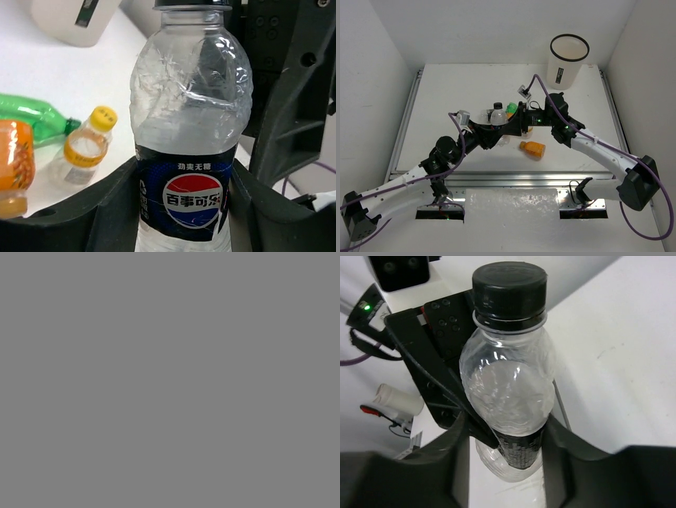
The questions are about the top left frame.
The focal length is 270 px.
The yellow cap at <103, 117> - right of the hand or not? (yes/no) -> no
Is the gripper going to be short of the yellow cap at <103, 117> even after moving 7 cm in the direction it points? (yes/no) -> yes
